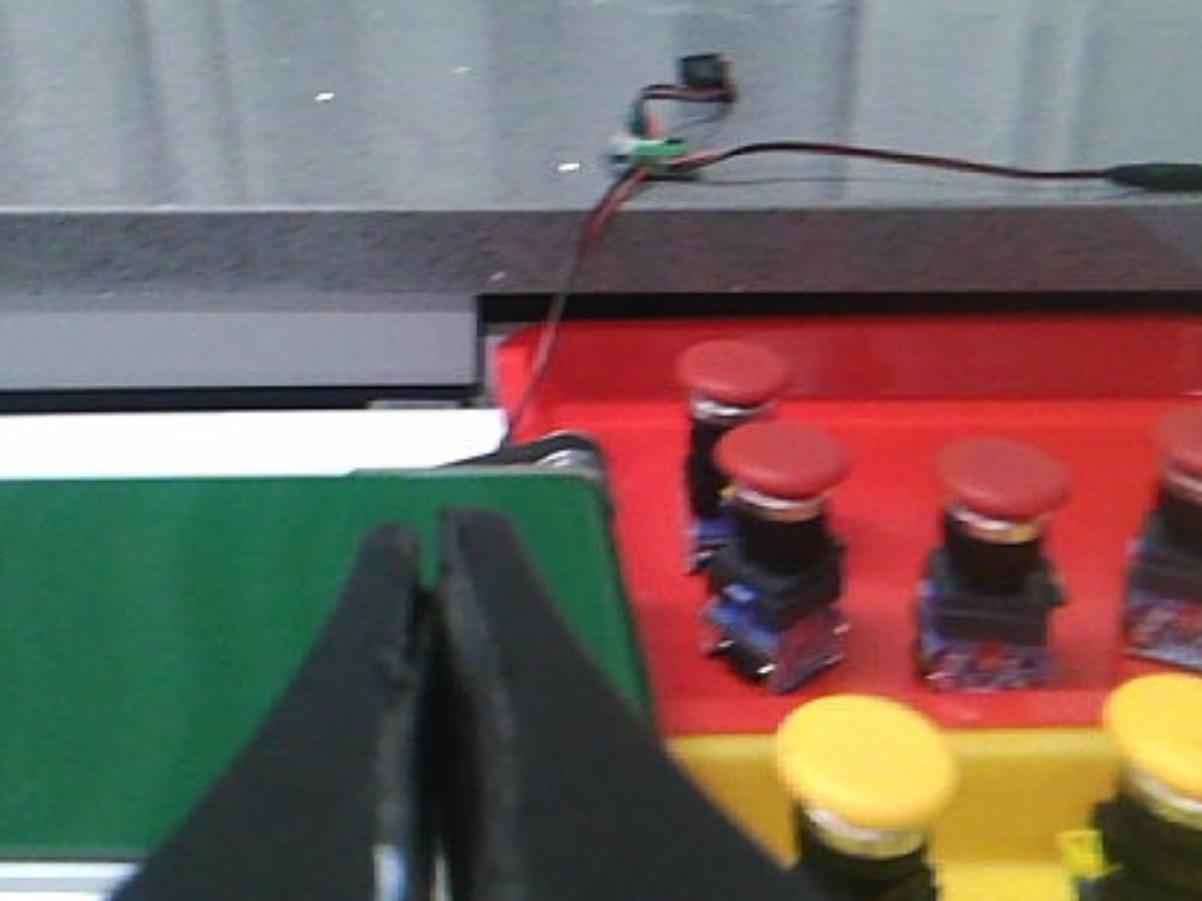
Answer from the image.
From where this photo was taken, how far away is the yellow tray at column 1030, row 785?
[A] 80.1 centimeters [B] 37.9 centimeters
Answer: B
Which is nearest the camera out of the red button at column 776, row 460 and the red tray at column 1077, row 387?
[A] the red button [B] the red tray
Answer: A
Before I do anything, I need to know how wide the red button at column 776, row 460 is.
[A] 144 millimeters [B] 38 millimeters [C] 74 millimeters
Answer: B
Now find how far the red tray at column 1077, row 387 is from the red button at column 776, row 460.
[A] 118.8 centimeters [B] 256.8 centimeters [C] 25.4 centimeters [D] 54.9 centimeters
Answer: C
